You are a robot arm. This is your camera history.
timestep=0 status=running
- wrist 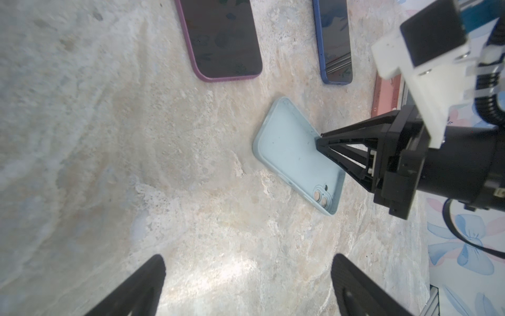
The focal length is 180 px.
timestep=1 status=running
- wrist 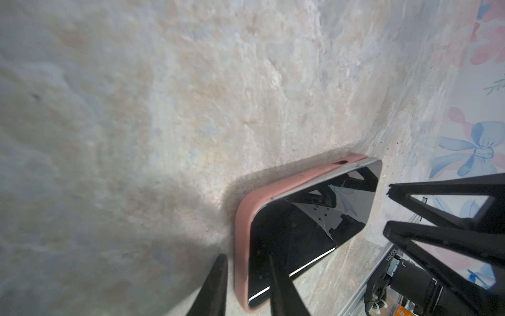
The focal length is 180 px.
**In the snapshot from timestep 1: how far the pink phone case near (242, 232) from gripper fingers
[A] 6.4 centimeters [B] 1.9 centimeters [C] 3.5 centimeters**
B

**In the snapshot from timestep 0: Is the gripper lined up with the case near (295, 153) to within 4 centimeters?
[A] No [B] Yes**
A

